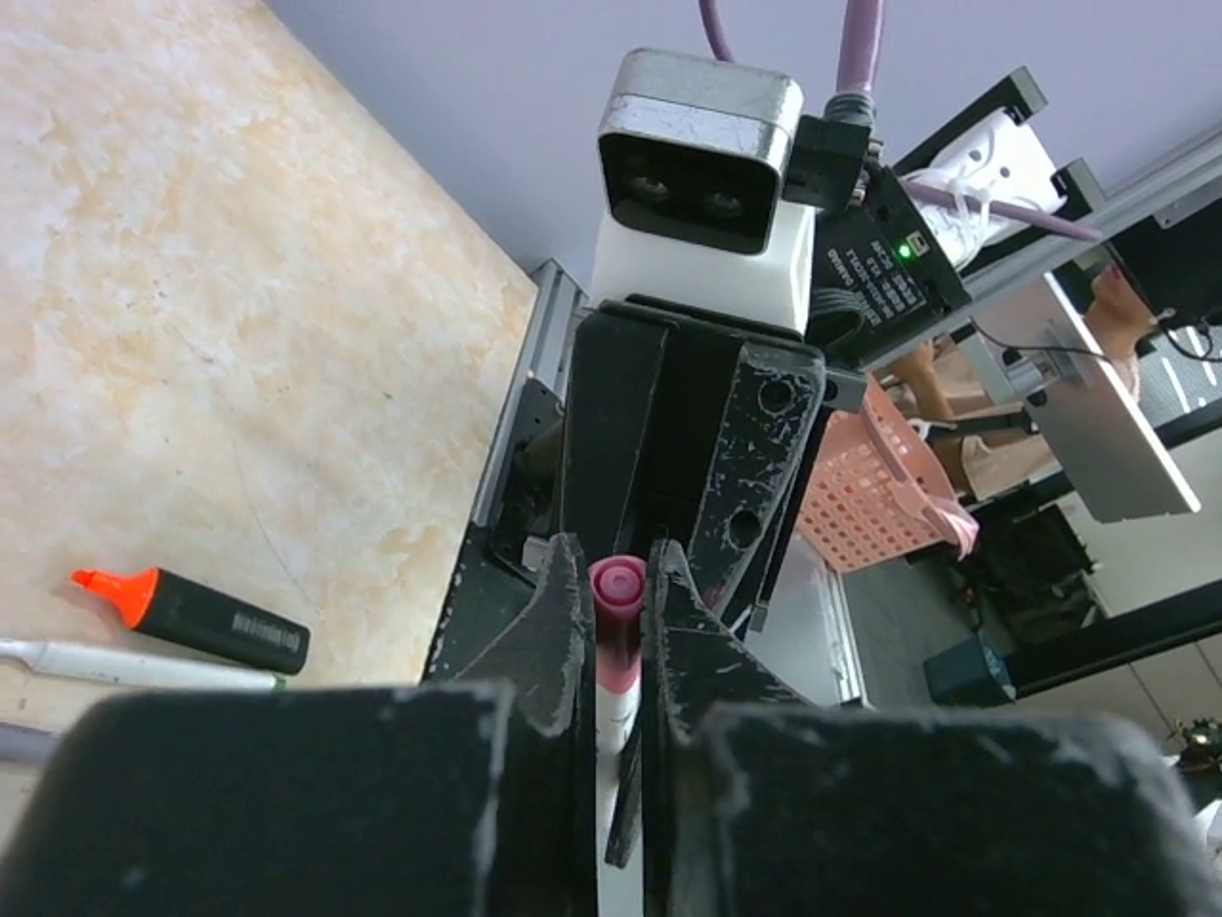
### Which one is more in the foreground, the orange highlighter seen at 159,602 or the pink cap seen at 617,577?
The pink cap

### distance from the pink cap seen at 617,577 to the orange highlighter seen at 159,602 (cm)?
~25.9cm

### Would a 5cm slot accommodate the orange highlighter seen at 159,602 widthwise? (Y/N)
Y

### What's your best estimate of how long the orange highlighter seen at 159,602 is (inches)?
~3.8in

